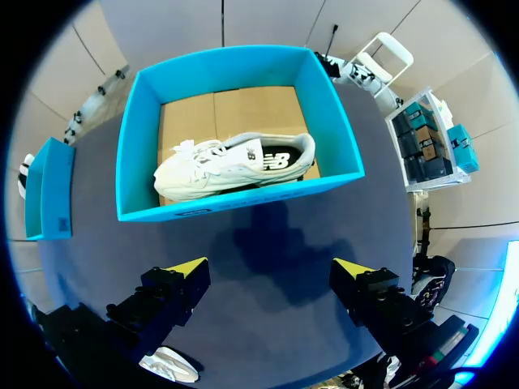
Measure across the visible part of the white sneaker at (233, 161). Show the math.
Physical span: about 7.5 cm
Opposite edges: (229, 138), (238, 186)
Span in the image = sqrt((238 - 229)^2 + (186 - 138)^2) = 49 px
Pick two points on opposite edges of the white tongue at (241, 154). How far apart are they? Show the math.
Physical span: about 5.5 cm
Opposite edges: (226, 154), (263, 154)
Span in the image = 263 - 226 = 37 px
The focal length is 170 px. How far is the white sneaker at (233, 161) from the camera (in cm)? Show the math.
Distance from the camera = focal length * physical span / span in the image = 170 * 7.5 / 49 = 26.0 cm
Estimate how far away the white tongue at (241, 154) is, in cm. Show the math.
Distance from the camera = focal length * physical span / span in the image = 170 * 5.5 / 37 = 25.3 cm
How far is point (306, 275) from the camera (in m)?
0.340
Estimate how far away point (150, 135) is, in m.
0.282
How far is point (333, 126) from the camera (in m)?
0.274
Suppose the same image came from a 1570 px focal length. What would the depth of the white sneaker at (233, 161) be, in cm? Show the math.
Distance from the camera = focal length * physical span / span in the image = 1570 * 7.5 / 49 = 240.3 cm
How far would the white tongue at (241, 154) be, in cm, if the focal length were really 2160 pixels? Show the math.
Distance from the camera = focal length * physical span / span in the image = 2160 * 5.5 / 37 = 321.1 cm
